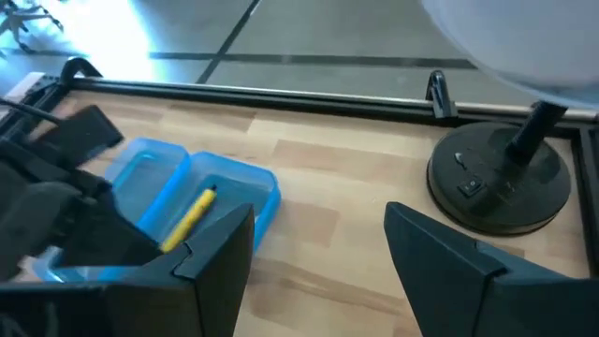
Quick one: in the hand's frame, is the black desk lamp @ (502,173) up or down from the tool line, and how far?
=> down: 5.6 centimetres
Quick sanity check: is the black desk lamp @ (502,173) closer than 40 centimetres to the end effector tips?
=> yes
